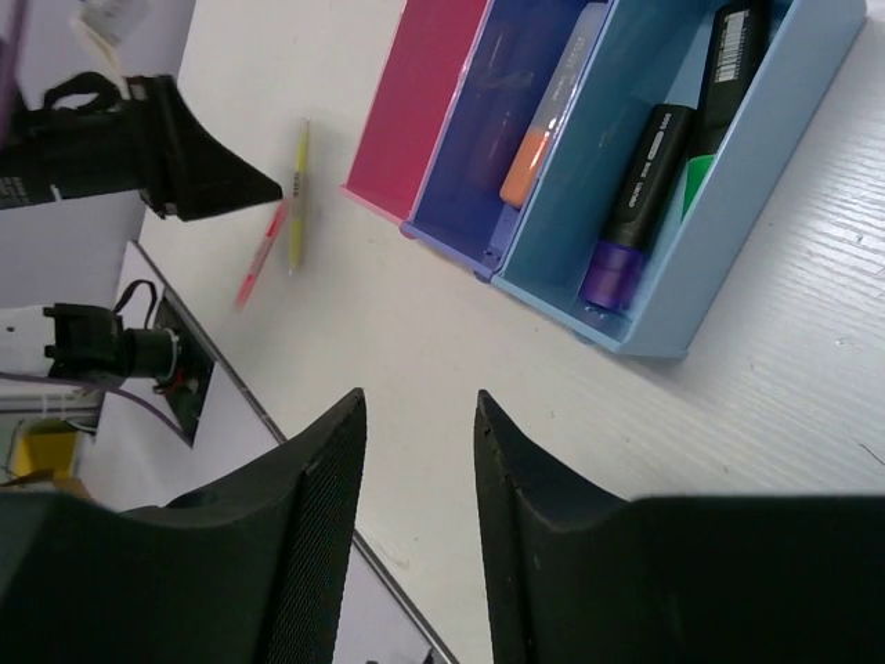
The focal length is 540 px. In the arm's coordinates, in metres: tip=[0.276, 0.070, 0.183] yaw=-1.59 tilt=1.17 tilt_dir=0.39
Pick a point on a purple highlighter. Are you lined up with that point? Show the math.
Purple highlighter: at (629, 208)
Going straight down, the gripper lands at: (661, 403)
Offset right in the image ≈ -0.006 m
Offset up in the image ≈ 0.099 m
Image right, in the arm's axes = (cos(yaw), sin(yaw)) = (cos(-1.59), sin(-1.59)) = (-0.019, -1.000)
Image up, in the arm's axes = (-sin(yaw), cos(yaw)) = (1.000, -0.019)
Move = offset right × image right + offset up × image up = -0.006 × (-0.019, -1.000) + 0.099 × (1.000, -0.019) = (0.099, 0.004) m
New position = tip + move = (0.276, 0.070) + (0.099, 0.004) = (0.375, 0.074) m
Distance to move = √(0.099² + 0.004²) = 0.099 m
Lined up (within 0.02 m)? 0.099 ≥ 0.02, so no
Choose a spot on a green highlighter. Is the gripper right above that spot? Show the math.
Green highlighter: at (723, 76)
Going straight down, the gripper lands at: (661, 403)
Offset right in the image ≈ 0.044 m
Offset up in the image ≈ 0.149 m
Image right, in the arm's axes = (cos(yaw), sin(yaw)) = (cos(-1.59), sin(-1.59)) = (-0.019, -1.000)
Image up, in the arm's axes = (-sin(yaw), cos(yaw)) = (1.000, -0.019)
Move = offset right × image right + offset up × image up = 0.044 × (-0.019, -1.000) + 0.149 × (1.000, -0.019) = (0.148, -0.047) m
New position = tip + move = (0.276, 0.070) + (0.148, -0.047) = (0.424, 0.023) m
Distance to move = √(0.148² + (-0.047)²) = 0.155 m
Lined up (within 0.02 m)? 0.155 ≥ 0.02, so no
